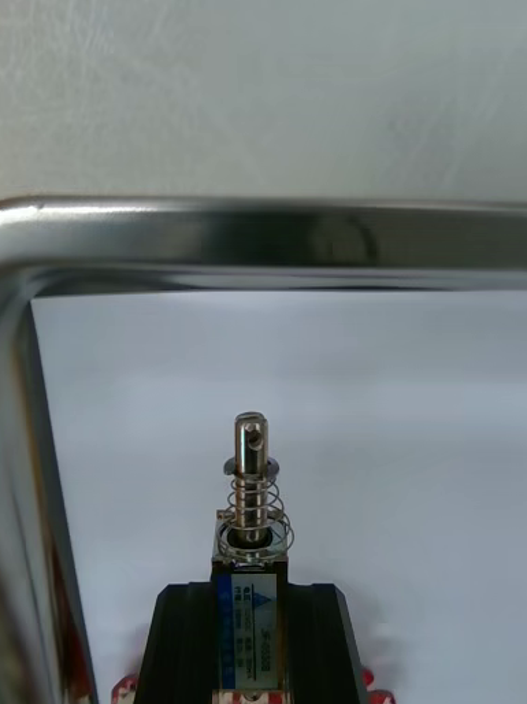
The estimated distance from the tray near 279,233 to the point at 22,100 is 6.6 cm.
Seen from the camera, the tray near 279,233 lies at a depth of 9.6 cm.
From the lens, the point at 292,547 is about 15.9 cm away.
The depth of the point at 104,655 exceeds that of the point at 22,100 by 5.8 cm.
